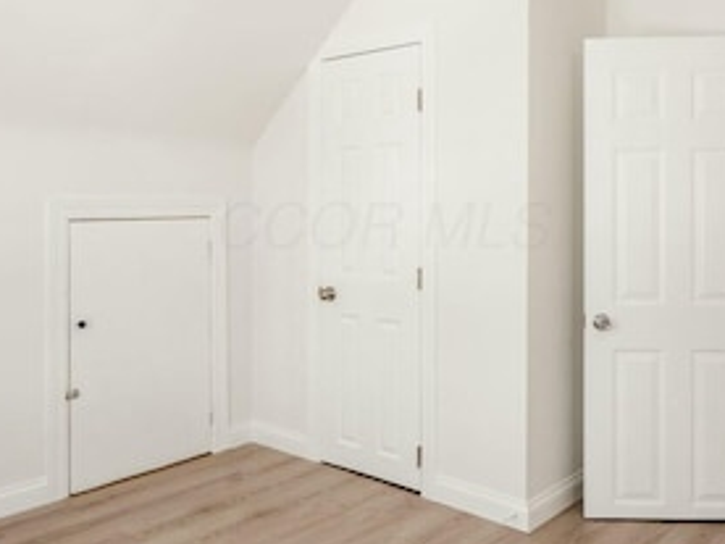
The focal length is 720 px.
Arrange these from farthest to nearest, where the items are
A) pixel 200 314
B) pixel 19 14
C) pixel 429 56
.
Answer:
1. pixel 200 314
2. pixel 429 56
3. pixel 19 14

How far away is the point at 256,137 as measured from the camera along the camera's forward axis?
4.14 metres

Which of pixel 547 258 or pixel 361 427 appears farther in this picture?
pixel 361 427

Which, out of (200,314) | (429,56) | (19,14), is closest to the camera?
(19,14)

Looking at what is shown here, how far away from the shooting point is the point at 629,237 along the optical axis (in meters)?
3.11

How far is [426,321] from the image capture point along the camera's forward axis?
3.41m

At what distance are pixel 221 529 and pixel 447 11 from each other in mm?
2488

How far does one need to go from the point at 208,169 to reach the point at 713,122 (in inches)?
100

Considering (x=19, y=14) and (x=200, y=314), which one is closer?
(x=19, y=14)

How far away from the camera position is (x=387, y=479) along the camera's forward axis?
3643 millimetres

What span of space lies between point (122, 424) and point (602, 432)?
2313 millimetres

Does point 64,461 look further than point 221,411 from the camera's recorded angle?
No

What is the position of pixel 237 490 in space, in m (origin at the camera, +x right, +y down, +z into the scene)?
(-0.60, 1.04, 3.60)

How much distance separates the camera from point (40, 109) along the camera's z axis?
3.21 meters

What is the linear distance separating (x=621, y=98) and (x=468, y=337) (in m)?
1.25

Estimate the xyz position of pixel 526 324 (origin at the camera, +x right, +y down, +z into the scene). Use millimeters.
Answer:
(700, 212, 3061)

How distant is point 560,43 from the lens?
3.16 metres

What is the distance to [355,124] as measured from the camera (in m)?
3.66

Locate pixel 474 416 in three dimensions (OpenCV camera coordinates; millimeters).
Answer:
(502, 631, 3252)

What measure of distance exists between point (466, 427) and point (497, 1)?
6.19 feet

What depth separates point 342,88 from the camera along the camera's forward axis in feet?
12.1

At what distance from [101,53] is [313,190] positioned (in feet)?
4.20

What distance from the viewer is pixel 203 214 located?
3.97 m
